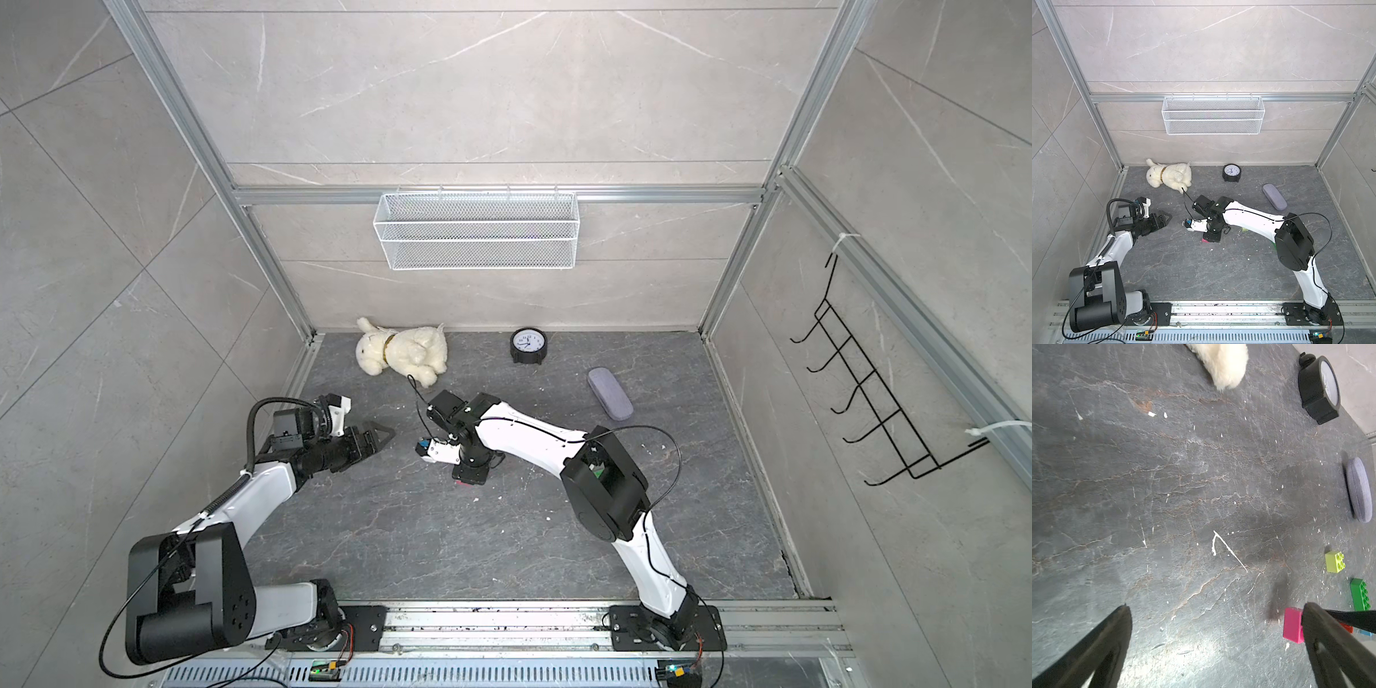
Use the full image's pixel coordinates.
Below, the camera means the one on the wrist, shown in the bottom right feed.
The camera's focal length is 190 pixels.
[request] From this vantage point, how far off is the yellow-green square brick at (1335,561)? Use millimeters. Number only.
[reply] 347
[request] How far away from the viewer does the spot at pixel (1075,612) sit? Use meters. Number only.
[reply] 0.139
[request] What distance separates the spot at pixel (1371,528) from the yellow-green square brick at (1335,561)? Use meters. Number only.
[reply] 0.361
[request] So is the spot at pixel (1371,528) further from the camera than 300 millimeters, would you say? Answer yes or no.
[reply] yes
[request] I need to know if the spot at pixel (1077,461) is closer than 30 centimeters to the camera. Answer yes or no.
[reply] yes
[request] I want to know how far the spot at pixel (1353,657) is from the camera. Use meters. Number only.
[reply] 0.062
